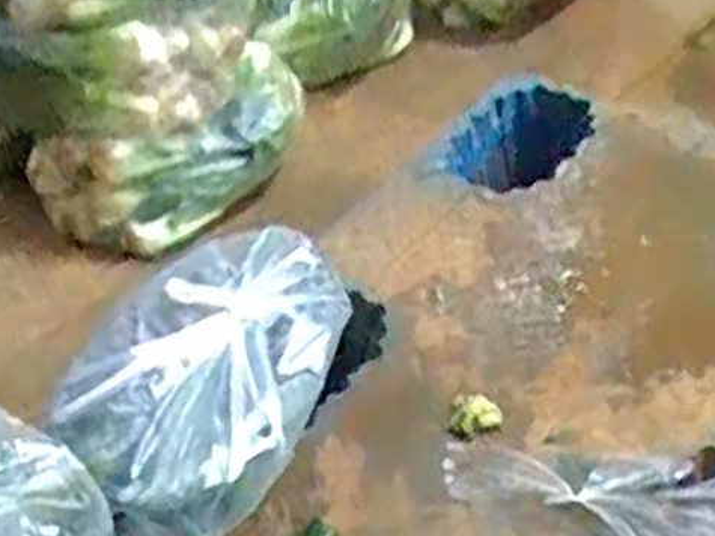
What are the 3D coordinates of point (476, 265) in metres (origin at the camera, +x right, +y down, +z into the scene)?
(0.125, -0.002, 1.112)

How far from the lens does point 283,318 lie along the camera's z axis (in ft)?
2.943

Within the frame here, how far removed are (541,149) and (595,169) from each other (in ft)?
0.628

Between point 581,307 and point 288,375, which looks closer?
point 288,375

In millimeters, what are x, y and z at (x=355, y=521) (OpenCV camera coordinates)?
(-1, 206, 855)

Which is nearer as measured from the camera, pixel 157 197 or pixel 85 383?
pixel 85 383

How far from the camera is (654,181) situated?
46.56 inches

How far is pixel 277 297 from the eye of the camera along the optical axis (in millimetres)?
901

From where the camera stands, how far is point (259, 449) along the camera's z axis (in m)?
0.837

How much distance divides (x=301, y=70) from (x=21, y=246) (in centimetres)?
51.2

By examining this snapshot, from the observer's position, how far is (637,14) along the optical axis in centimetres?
179.3

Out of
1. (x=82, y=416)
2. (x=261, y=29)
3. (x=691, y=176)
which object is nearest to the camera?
(x=82, y=416)

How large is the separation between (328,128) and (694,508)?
991mm

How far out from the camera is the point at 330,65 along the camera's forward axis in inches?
64.89

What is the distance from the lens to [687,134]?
1.247m

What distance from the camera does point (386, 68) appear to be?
172.1cm

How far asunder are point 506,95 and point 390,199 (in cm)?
25.2

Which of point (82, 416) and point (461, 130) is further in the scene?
point (461, 130)

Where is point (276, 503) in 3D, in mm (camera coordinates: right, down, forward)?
(-66, 192, 857)

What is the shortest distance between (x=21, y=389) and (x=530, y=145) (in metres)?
0.719

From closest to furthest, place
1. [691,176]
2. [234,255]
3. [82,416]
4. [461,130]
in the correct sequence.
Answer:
[82,416]
[234,255]
[691,176]
[461,130]

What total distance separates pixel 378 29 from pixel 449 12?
253mm

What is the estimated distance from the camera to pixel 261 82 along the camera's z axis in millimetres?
1446
